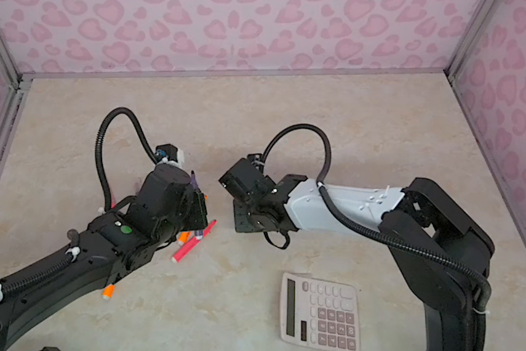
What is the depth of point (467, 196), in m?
1.00
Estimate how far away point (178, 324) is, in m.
0.83
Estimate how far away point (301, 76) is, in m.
1.23
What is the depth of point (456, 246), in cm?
52.0
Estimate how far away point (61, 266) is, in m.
0.53
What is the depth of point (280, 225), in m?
0.70
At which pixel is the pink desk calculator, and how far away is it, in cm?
(317, 313), 82.3 cm
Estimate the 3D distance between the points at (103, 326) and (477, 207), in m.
0.80
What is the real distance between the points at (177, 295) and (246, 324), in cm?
13.7
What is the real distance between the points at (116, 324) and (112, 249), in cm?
33.6
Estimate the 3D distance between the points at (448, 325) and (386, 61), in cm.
81.5
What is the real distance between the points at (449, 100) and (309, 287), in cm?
65.7
